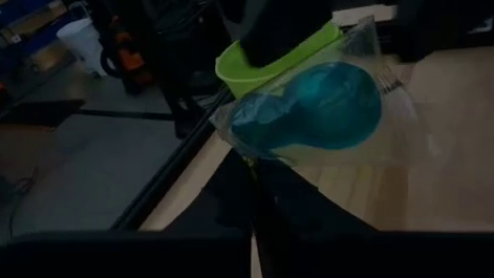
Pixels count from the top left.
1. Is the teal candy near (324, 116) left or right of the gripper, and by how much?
right by 0.6 in
